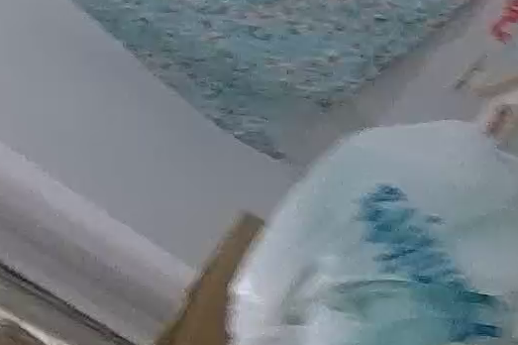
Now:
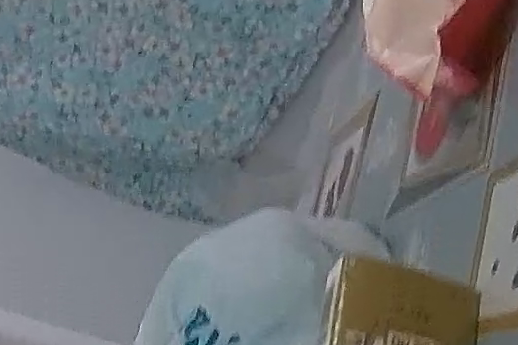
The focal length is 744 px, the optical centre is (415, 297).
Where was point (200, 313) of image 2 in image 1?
[387, 190]
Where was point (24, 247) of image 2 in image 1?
[90, 125]
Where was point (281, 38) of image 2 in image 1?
[402, 1]
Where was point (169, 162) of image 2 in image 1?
[256, 87]
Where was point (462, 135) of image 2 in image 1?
out of view
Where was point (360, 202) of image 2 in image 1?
out of view
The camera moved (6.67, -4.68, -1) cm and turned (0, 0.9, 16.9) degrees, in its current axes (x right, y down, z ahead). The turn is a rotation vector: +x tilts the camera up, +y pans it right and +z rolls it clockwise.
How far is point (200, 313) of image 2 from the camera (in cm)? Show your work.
In image 1: (387, 190)
Lens distortion: too large to triangulate
Depth by eye ≈ 32.6 cm
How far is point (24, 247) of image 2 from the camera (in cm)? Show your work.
In image 1: (90, 125)
Lens distortion: too large to triangulate
Depth by eye ≈ 181.0 cm
